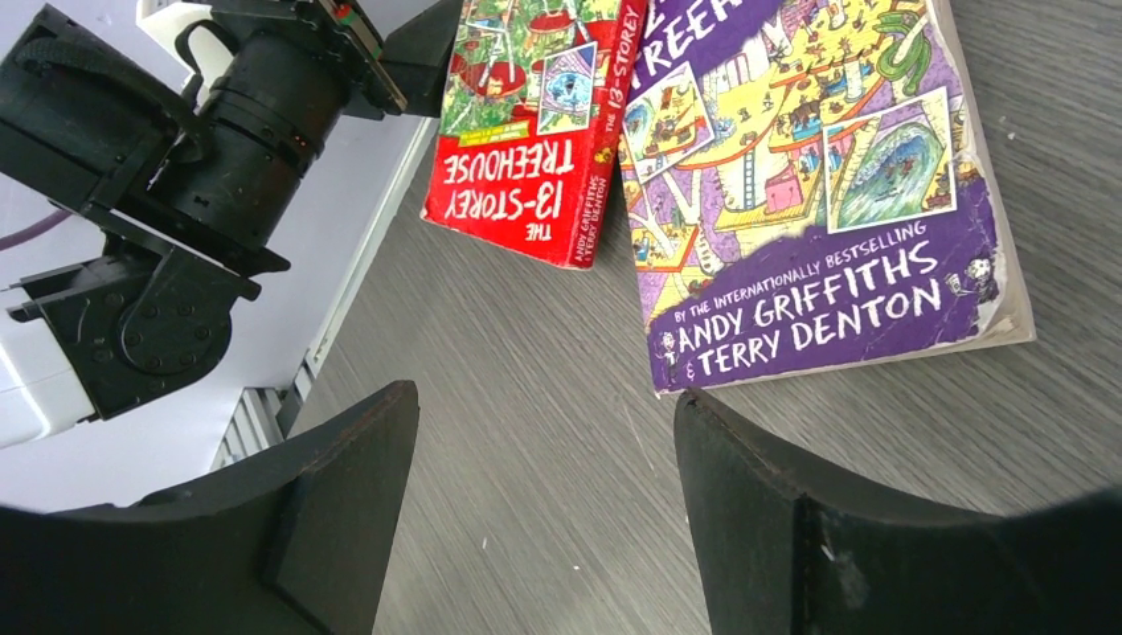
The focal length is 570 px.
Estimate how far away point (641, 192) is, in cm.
25.5
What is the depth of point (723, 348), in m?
0.223
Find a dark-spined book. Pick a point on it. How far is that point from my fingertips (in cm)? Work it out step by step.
Where the fingertips would meet: at (542, 394), depth: about 14.9 cm
Dark-spined book: at (823, 238), depth: about 19.8 cm
Ahead = object depth - fingertip depth = 19.8 - 14.9 = 4.9 cm
Right of the fingertips: about 9.7 cm
Down from the fingertips: about -4.8 cm
Distance = sqrt(ahead^2 + right^2 + down^2) = sqrt(4.9^2 + 9.7^2 + (-4.8)^2) = 11.9 cm
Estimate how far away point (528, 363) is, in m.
0.324
